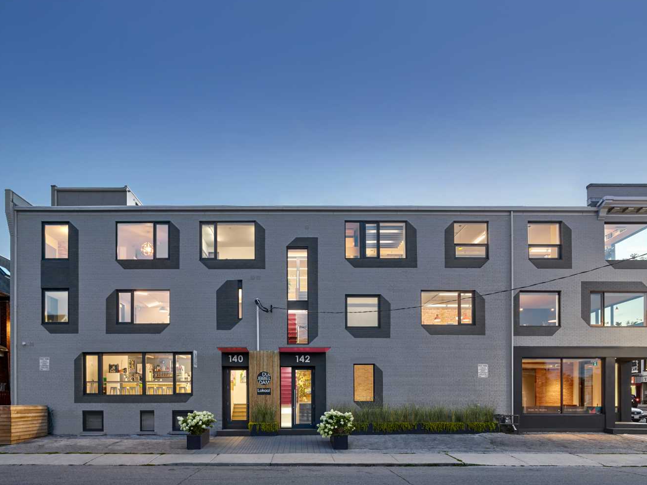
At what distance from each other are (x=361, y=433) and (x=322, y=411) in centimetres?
172

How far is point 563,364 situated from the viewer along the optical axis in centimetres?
2284

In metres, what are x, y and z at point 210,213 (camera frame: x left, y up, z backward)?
(4.53, 1.16, -22.85)

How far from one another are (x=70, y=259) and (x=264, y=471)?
12.6 meters

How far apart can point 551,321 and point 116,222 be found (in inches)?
703

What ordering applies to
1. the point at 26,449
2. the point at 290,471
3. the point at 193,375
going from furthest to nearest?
the point at 193,375 → the point at 26,449 → the point at 290,471

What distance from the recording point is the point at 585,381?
22.9m

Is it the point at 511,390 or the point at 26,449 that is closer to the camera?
the point at 26,449

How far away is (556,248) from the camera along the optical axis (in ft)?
76.1

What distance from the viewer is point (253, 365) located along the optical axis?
2194cm

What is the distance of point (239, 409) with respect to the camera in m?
22.1

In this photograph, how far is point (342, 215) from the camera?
2296cm

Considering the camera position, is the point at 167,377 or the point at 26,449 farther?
the point at 167,377

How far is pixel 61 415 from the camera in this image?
21.9 meters

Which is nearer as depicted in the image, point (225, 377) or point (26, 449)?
point (26, 449)

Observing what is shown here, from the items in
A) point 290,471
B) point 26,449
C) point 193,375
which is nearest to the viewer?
point 290,471

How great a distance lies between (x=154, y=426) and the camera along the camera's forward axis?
2196 centimetres

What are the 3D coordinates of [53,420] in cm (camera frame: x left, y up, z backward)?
(1028, -680, -2179)

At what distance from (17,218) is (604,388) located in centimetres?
2412

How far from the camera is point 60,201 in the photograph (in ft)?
76.7

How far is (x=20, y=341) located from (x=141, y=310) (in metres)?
4.71

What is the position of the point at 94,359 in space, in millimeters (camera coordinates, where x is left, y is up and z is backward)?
(8968, -4582, -22379)

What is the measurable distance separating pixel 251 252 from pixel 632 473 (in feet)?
47.8
